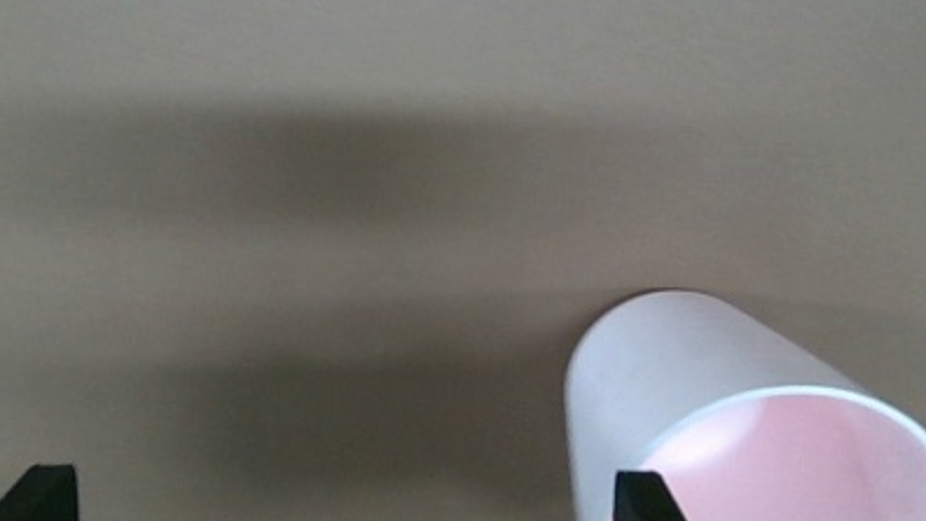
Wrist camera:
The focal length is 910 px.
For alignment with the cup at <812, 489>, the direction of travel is right.
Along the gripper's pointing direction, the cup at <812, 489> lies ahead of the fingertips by 6.2 cm.
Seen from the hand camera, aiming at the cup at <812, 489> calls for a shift down.
